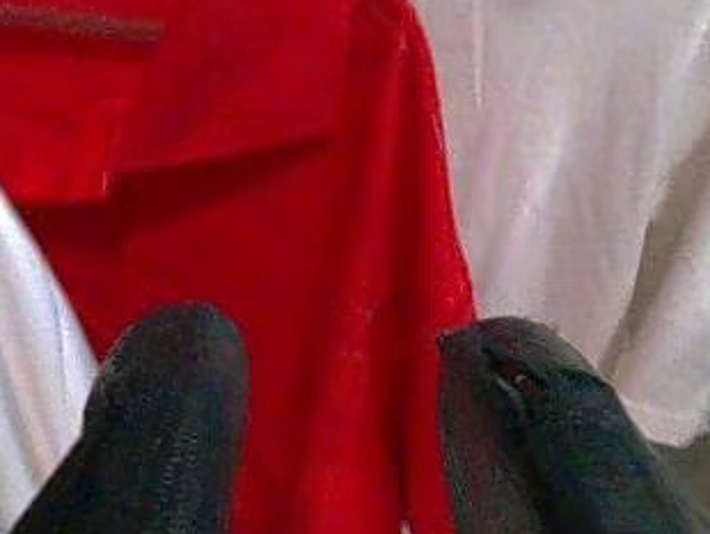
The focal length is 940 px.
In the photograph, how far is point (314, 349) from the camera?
13.24 inches

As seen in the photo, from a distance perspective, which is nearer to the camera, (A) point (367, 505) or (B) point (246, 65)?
(B) point (246, 65)

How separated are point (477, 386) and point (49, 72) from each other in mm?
242

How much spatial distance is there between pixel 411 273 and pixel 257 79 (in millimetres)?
92

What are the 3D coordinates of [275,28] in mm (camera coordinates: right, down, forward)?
(-22, -66, 259)

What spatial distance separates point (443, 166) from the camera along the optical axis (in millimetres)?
299

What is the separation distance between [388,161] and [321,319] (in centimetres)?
6.7

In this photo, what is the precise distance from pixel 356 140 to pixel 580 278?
0.441 feet

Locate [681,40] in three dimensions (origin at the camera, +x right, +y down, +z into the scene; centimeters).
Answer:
(11.3, -7.9, 33.9)

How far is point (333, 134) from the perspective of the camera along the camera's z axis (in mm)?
290

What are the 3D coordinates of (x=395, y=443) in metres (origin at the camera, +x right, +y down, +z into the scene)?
(0.015, 0.069, 0.369)

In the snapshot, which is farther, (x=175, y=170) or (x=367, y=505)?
(x=367, y=505)

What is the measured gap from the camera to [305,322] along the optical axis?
331 millimetres

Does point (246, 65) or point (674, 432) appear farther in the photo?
point (674, 432)

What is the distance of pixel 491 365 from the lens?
0.284 feet

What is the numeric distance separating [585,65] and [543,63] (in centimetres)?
1.5

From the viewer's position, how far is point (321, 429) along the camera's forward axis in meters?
0.349

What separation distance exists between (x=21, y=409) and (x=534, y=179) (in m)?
0.217

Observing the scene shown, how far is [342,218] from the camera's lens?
30.7 centimetres

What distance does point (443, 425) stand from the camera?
0.102 metres

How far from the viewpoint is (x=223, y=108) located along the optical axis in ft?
0.891
